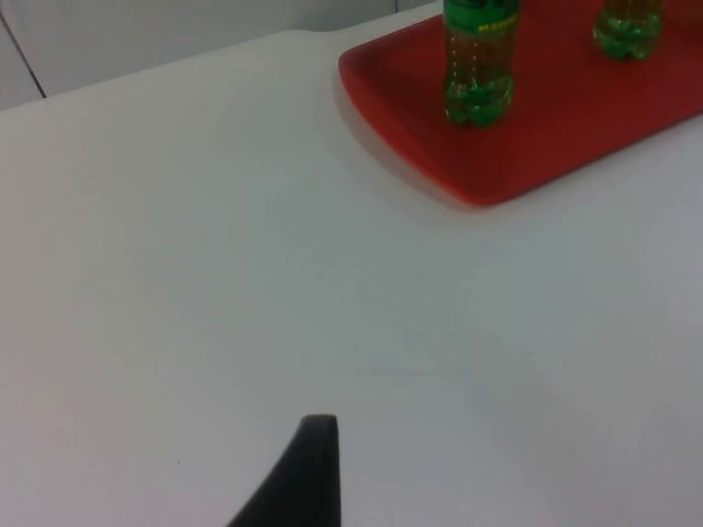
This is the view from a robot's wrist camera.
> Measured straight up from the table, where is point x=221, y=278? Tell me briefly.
Its height is 0.0 cm.
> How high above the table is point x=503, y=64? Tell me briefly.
Its height is 6.1 cm.
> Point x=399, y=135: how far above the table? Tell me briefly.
It's 2.3 cm up.
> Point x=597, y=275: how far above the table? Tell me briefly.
It's 0.0 cm up.
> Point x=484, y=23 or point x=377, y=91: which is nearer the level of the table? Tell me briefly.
Point x=377, y=91 is lower.
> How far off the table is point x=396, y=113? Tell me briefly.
It's 1.7 cm up.
